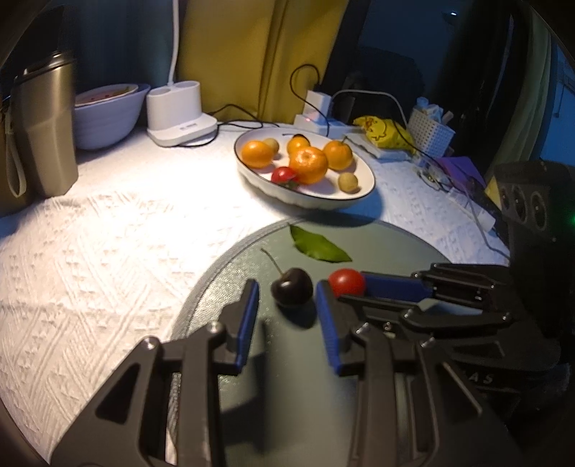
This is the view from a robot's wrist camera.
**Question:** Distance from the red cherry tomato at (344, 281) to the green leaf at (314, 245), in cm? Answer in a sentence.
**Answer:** Taking depth into account, the green leaf at (314, 245) and the red cherry tomato at (344, 281) are 5.1 centimeters apart.

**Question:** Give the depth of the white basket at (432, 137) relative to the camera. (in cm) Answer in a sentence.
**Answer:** The range from the camera to the white basket at (432, 137) is 40.0 centimeters.

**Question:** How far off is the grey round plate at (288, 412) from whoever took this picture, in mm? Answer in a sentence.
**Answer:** Looking through the camera, the grey round plate at (288, 412) is about 94 millimeters away.

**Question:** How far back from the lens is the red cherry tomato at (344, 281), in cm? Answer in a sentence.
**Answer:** The red cherry tomato at (344, 281) lies at roughly 14.3 centimeters from the camera.

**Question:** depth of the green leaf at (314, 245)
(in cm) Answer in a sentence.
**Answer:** In camera coordinates, the green leaf at (314, 245) has a depth of 18.6 centimeters.

